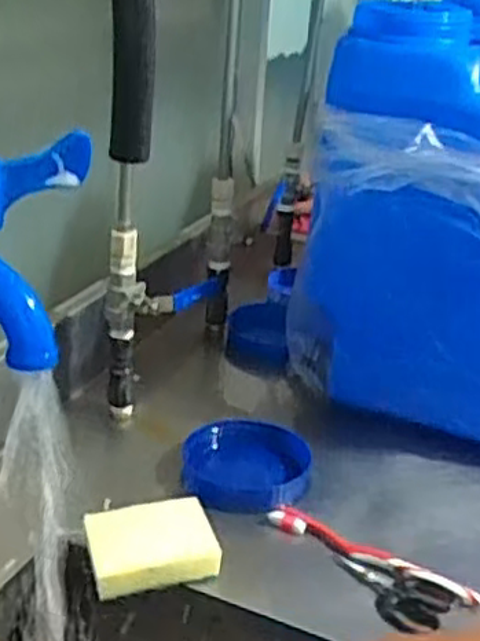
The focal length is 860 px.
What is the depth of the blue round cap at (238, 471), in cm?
82.1
